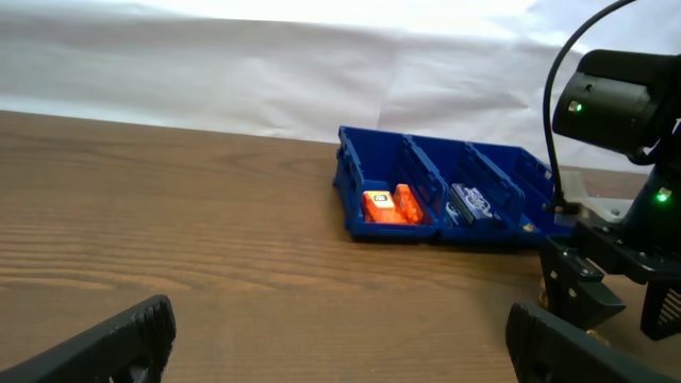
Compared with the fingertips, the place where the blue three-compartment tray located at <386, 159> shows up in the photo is higher.
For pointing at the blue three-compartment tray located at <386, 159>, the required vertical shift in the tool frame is down.
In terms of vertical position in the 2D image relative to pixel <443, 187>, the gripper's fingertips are further down.
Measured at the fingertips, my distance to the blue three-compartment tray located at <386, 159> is 43.3 cm.
